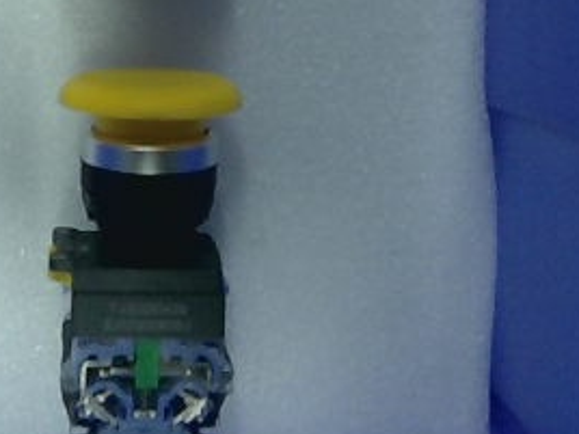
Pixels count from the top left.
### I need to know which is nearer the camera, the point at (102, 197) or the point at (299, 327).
The point at (102, 197).

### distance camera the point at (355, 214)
9.7 inches.

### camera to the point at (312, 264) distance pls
9.8 inches.

